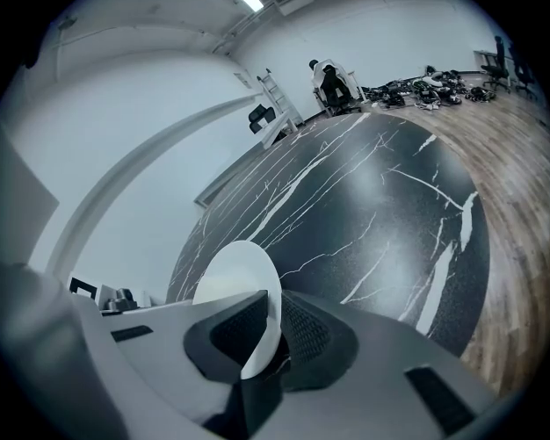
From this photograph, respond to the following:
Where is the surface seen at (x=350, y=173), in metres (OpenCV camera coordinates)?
(0.100, -0.062, 0.159)

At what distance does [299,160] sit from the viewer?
11.00 inches

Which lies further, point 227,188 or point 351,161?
point 227,188

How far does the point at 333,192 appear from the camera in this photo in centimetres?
15.8

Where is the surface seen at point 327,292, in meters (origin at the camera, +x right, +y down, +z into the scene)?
(0.042, 0.059, 0.095)

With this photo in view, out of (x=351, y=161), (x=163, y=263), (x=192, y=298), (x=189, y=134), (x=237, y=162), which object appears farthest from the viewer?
(x=189, y=134)

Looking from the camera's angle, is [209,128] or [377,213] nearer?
[377,213]

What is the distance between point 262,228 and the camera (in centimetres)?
20.7

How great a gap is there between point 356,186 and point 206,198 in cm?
140.4

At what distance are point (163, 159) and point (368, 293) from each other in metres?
1.647

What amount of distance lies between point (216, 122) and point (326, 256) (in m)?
2.317

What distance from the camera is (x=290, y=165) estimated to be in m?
0.291

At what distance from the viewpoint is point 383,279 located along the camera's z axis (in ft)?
0.244

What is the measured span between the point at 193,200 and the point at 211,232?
3.624 feet

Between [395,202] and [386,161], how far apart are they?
0.071 metres

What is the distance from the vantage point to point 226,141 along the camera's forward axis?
1719mm

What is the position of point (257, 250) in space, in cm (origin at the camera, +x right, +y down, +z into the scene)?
(-1.8, 3.2, 13.6)

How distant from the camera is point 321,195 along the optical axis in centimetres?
16.9

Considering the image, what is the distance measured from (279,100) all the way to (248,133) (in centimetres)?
198.8

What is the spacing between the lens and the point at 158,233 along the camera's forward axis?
0.910 meters

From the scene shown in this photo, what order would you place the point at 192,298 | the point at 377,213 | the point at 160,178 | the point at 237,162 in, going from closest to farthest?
1. the point at 377,213
2. the point at 192,298
3. the point at 237,162
4. the point at 160,178

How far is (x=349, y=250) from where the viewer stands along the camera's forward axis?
0.105 m

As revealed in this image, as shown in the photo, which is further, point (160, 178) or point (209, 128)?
point (209, 128)
